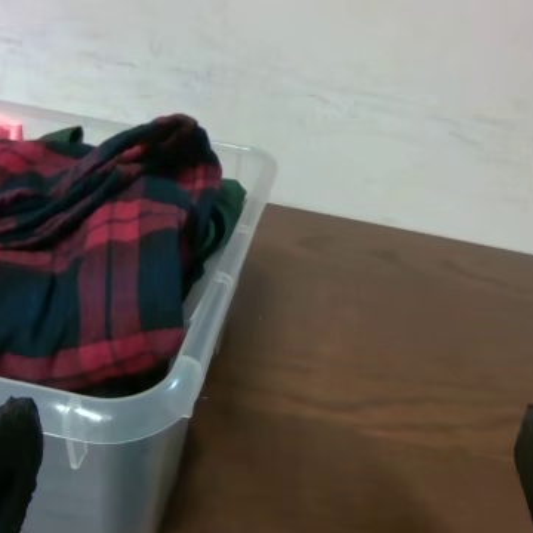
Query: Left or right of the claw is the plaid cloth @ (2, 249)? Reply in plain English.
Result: To bring the tool in line with the plaid cloth @ (2, 249), nudge it left.
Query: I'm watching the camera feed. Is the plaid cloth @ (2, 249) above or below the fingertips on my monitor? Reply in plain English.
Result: In the image, the plaid cloth @ (2, 249) is above the fingertips.
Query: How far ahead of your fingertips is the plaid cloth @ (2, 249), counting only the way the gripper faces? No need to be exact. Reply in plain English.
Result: Projected onto the approach axis, the distance from the fingertips to the plaid cloth @ (2, 249) comes to 6 in.
